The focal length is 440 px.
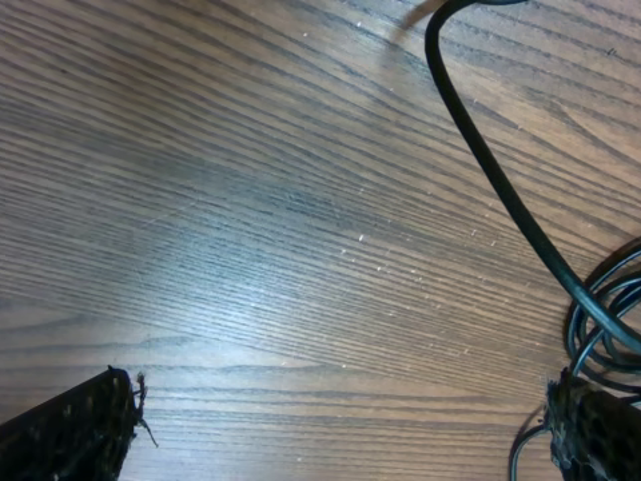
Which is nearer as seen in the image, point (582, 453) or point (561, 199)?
point (582, 453)

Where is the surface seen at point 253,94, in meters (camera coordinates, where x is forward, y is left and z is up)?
(0.164, 0.025, 0.055)

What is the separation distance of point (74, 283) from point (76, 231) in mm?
27

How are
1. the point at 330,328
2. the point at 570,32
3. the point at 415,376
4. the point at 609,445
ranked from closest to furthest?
the point at 609,445, the point at 570,32, the point at 330,328, the point at 415,376

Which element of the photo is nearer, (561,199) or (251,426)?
(561,199)

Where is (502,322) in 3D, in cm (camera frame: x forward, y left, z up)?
(23.0, -9.9, -4.5)

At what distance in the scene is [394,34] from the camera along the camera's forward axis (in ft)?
0.512

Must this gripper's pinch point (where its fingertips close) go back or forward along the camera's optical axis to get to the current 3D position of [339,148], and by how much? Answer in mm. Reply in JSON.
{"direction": "forward", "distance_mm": 81}

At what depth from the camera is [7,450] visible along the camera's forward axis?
66mm

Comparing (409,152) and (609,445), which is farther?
(409,152)

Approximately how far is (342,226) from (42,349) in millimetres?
157

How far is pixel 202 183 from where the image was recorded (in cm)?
18.0

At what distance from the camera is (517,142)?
0.179m

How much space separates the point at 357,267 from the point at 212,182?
0.076 meters

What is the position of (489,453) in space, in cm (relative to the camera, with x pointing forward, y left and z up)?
(28.9, -11.6, -14.6)

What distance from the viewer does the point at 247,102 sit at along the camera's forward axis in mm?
165

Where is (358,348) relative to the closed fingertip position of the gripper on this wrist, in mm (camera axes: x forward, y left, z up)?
(136, -15, -23)

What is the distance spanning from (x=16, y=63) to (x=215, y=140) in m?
0.069

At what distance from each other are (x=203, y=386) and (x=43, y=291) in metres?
0.090

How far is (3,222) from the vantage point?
18.3 centimetres

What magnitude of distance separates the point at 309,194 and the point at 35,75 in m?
0.106

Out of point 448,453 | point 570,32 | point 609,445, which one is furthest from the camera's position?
point 448,453

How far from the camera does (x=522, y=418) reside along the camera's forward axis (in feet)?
0.897

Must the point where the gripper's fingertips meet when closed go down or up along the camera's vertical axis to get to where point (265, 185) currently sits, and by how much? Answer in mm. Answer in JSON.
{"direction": "up", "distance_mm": 57}

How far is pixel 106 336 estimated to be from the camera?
215 mm

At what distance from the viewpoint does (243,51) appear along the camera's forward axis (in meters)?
0.156

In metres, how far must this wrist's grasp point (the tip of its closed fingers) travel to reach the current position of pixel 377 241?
0.111
